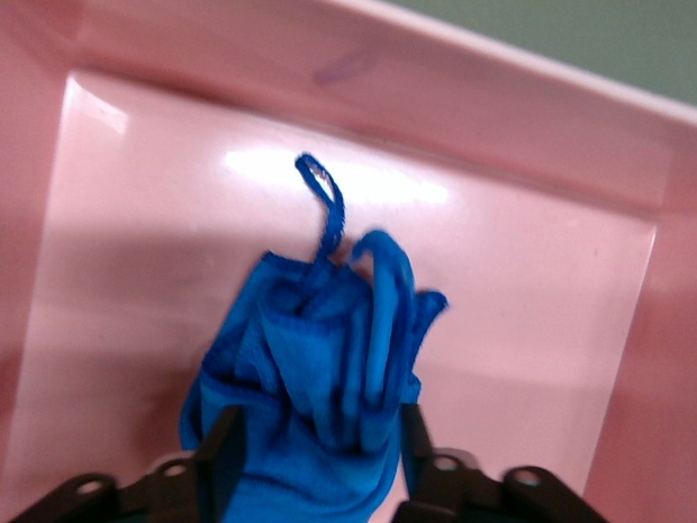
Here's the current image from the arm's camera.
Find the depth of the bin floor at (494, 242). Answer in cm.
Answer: Roughly 22.0 centimeters
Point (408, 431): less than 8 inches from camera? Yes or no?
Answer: Yes
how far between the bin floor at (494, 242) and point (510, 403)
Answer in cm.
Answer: Roughly 8.8 centimeters
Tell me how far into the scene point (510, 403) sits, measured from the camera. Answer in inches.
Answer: Roughly 9.2 inches
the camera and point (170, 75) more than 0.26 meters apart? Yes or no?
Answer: No
